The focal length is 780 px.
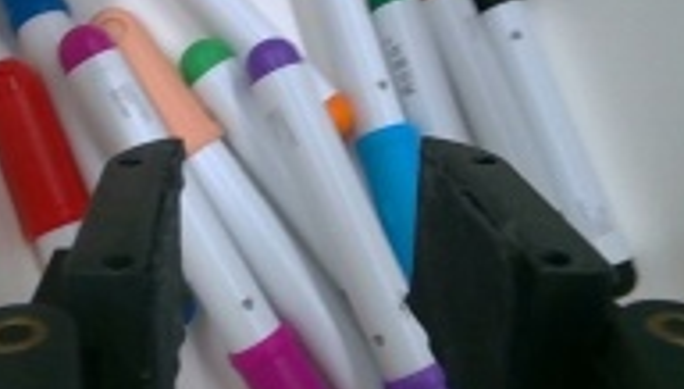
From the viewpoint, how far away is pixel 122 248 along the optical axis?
0.248 ft

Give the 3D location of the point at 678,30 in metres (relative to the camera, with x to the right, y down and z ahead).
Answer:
(0.083, -0.042, 0.205)

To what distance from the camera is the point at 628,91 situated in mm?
225

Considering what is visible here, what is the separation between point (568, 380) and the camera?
3.06 inches

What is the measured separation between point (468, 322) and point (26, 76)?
5.85 inches

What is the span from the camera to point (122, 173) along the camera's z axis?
0.302 ft

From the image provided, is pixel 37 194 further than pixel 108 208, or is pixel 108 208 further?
pixel 37 194

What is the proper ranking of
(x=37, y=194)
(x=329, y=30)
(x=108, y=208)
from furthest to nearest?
(x=329, y=30), (x=37, y=194), (x=108, y=208)

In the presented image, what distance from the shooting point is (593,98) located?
0.233 metres

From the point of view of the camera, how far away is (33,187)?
0.612 feet

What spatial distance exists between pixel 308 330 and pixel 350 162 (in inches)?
1.87

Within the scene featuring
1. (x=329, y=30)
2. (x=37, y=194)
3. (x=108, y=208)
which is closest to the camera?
(x=108, y=208)

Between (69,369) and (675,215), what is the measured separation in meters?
0.195

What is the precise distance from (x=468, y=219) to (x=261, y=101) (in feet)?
0.419

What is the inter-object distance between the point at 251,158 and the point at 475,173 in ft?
0.416

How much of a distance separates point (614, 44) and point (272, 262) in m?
0.112

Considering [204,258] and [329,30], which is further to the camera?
[329,30]

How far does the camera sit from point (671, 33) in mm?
207

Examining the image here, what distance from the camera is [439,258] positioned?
9.5cm

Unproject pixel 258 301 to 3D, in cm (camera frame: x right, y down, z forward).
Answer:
(-2.2, 2.7, 19.6)

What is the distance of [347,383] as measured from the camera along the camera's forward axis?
20.2 cm

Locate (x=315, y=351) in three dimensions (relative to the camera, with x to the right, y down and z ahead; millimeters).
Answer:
(-8, 40, 202)
